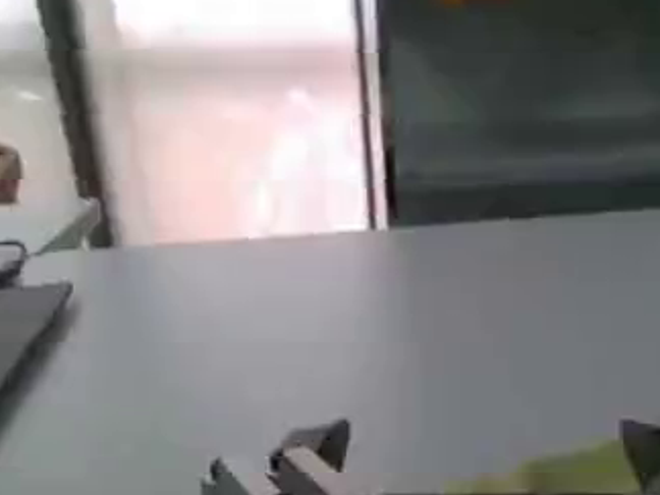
Which is the more faraway one, pixel (37, 459) or pixel (125, 47)? Reply in plain English. Pixel (125, 47) is the more distant one.
Which is the more faraway one, pixel (430, 339) or pixel (434, 47)? Reply in plain English. Pixel (434, 47) is the more distant one.
Which is the more faraway one, pixel (553, 400) or pixel (184, 27)? Reply in plain English. Pixel (184, 27) is the more distant one.
Along the viewing direction, how far away is pixel (618, 188)? Reply in plain English. Pixel (618, 188) sits about 1.50 meters away.
